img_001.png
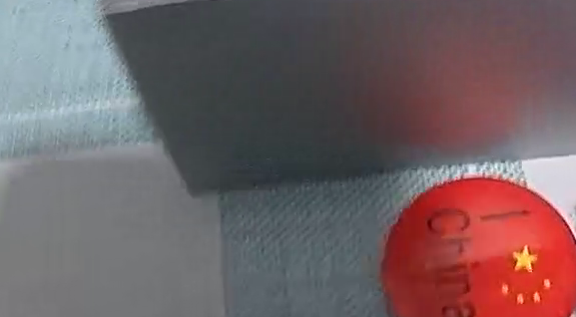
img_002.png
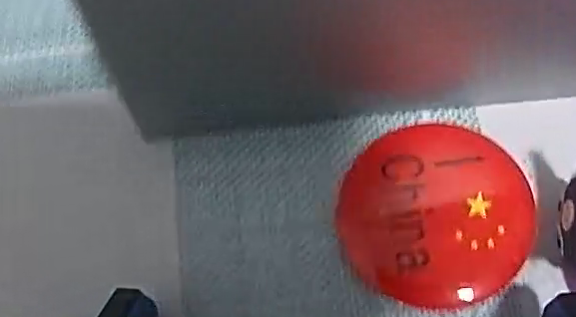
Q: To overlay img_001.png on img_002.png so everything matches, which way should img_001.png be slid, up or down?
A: up
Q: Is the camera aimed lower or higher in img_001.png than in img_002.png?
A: higher
